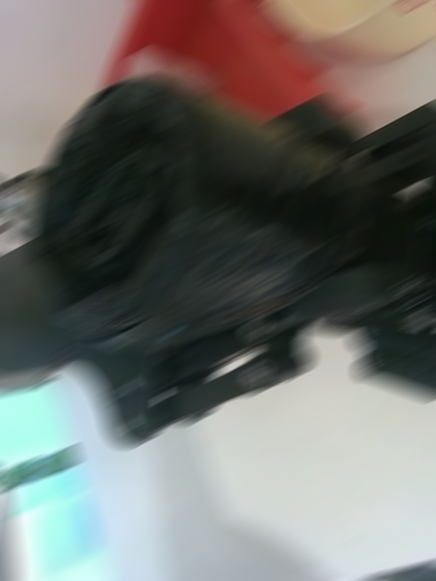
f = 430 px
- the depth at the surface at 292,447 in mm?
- roughly 392 millimeters
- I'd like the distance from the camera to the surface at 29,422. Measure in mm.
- roughly 1527 millimeters
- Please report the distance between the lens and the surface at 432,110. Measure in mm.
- roughly 114 millimeters
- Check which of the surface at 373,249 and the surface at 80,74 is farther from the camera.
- the surface at 80,74
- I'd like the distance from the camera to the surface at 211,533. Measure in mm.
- roughly 490 millimeters
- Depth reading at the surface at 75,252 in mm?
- roughly 105 millimeters
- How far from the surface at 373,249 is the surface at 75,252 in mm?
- roughly 71 millimeters
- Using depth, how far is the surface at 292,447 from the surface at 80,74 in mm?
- roughly 424 millimeters
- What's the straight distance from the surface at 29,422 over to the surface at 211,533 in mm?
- roughly 1236 millimeters
